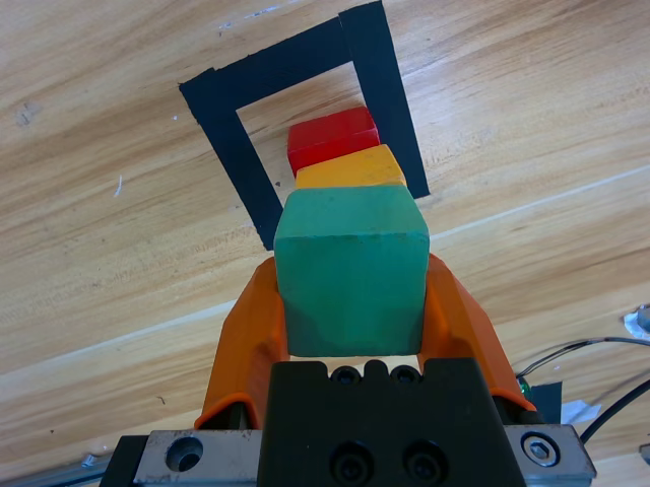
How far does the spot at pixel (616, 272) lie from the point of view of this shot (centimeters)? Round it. Looks like 26 cm.
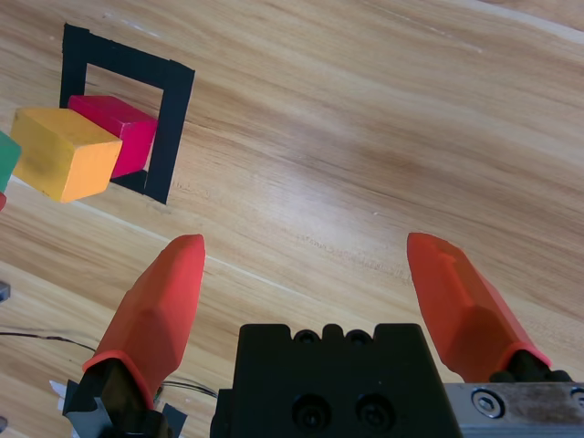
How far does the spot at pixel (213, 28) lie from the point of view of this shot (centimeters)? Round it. Looks like 23 cm.
